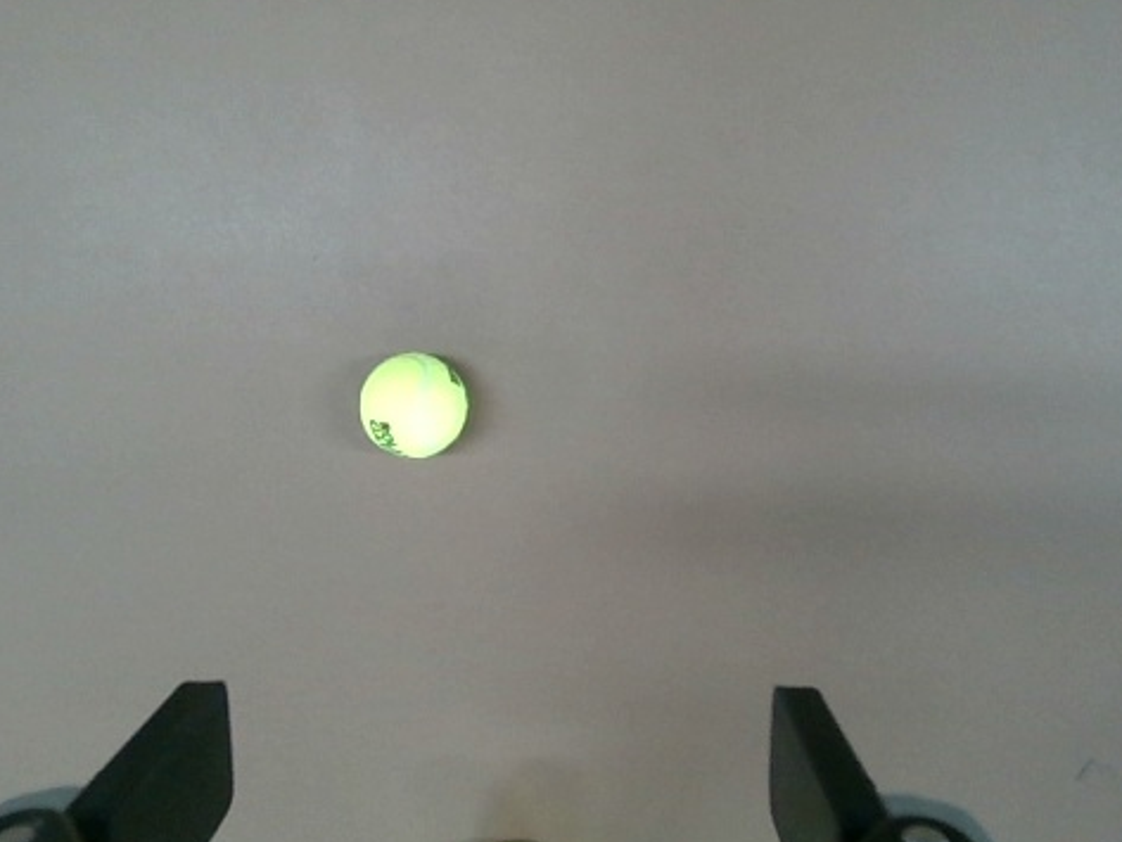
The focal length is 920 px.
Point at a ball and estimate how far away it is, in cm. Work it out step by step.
Location: (411, 394)
Edges: (361, 404), (466, 404)
Span in pixels = 466 − 361 = 105 px
Real span ≈ 6.6 cm
Depth = focal length × real span / span in pixels = 920 × 6.6 / 105 = 57.8 cm
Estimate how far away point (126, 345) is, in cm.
62.9
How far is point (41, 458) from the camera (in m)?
0.638
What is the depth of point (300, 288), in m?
0.623
